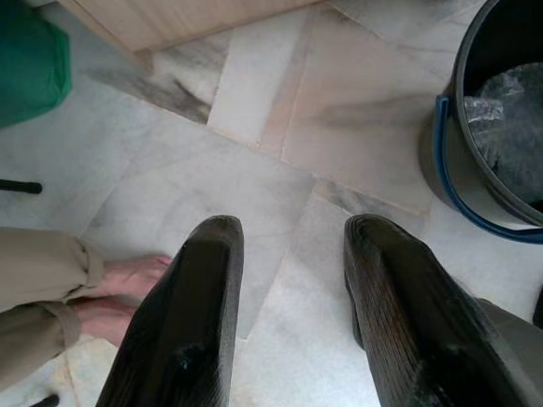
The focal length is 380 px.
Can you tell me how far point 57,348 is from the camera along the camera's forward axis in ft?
1.881

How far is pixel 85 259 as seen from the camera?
544mm

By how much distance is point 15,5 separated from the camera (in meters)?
0.724

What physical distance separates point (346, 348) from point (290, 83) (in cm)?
47.0

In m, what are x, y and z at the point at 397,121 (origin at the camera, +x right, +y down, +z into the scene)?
(0.217, -0.140, 0.656)

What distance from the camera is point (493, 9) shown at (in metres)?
0.374

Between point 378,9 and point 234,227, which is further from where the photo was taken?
point 378,9

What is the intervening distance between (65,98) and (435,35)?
0.719 metres

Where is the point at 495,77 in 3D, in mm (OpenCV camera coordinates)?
(321, -180, 546)

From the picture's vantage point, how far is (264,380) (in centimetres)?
64.9

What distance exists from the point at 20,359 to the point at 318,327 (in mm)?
442

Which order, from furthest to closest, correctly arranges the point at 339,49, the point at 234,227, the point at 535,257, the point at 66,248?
the point at 339,49 → the point at 535,257 → the point at 66,248 → the point at 234,227

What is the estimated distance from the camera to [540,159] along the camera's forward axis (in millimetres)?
585

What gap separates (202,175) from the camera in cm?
70.0

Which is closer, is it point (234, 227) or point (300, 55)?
point (234, 227)

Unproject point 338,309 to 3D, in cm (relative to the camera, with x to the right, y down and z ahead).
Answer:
(11.3, 17.9, 64.1)

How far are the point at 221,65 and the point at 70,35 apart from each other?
1.121ft

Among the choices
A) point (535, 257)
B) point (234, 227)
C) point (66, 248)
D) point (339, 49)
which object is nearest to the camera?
point (234, 227)

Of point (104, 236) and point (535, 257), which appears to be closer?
point (535, 257)

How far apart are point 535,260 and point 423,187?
7.92 inches

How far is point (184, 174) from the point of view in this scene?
706mm

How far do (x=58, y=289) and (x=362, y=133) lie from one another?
1.726ft

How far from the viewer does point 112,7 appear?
0.516 metres
